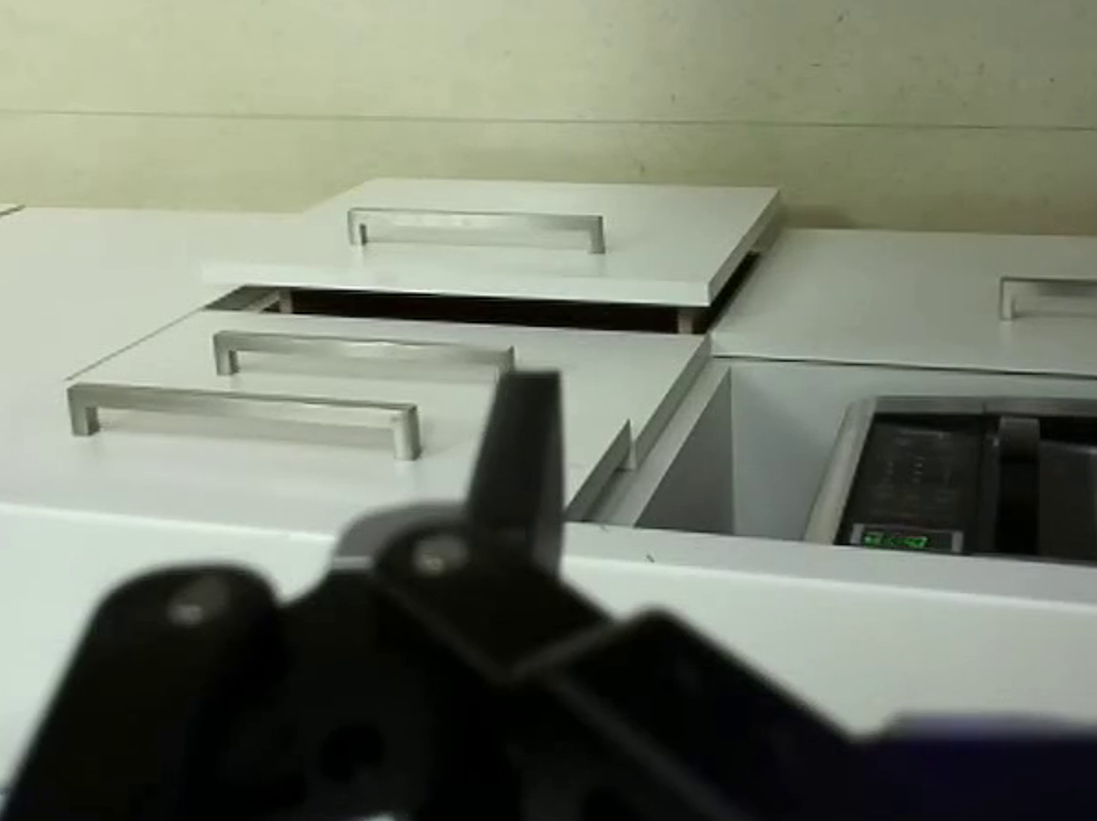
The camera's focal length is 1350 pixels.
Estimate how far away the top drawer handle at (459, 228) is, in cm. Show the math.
Physical size ≈ 23.4 cm
Edges: (347, 224), (603, 234)
Size in pixels = √((603 − 347)² + (234 − 224)²) = 256 px
Depth = focal length × physical size / size in pixels = 1350 × 23.4 / 256 = 123.4 cm
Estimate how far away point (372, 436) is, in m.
0.83
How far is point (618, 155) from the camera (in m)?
1.60
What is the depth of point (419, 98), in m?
1.62
